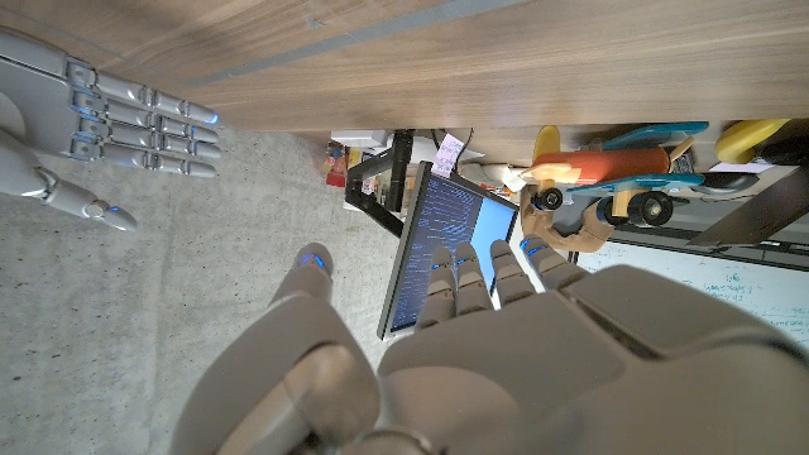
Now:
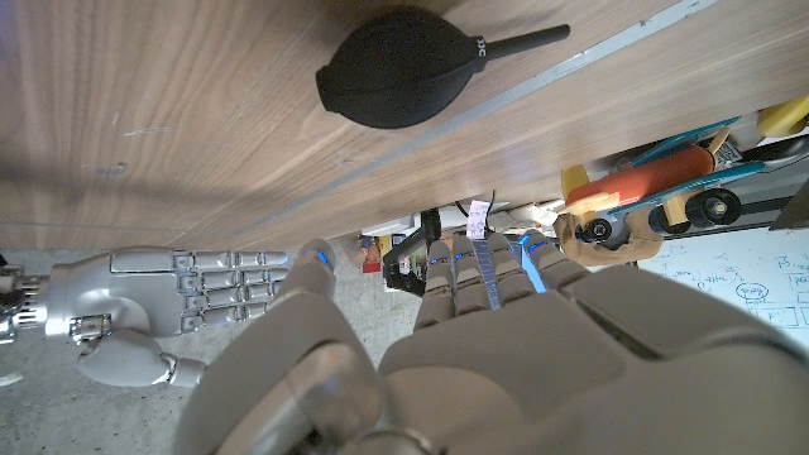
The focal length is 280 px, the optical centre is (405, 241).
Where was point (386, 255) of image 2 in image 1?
[351, 169]
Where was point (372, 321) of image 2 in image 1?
[325, 234]
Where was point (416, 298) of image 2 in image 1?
[374, 227]
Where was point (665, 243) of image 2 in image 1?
[607, 243]
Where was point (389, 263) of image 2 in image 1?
[353, 178]
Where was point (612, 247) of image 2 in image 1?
[563, 233]
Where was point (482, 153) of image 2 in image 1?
[464, 71]
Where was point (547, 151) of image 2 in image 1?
[528, 95]
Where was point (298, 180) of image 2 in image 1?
[259, 29]
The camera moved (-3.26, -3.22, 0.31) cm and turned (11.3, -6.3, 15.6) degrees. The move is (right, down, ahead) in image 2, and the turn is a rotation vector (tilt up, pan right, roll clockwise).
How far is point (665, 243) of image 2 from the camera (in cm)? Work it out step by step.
Match in image 1: (607, 243)
Lens distortion: small
Without the rotation = (607, 243) rotated by (-11.3, 6.3, -15.6) degrees = (658, 236)
Disparity in x = 658 − 665 = -7 px, too small to triangulate
Estimated depth ≈ 145.4 cm
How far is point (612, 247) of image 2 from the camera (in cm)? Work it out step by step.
Match in image 1: (563, 233)
Lens distortion: small
Without the rotation = (563, 233) rotated by (-11.3, 6.3, -15.6) degrees = (605, 239)
Disparity in y = 239 − 247 = -8 px, too small to triangulate
Estimated depth ≈ 148.6 cm
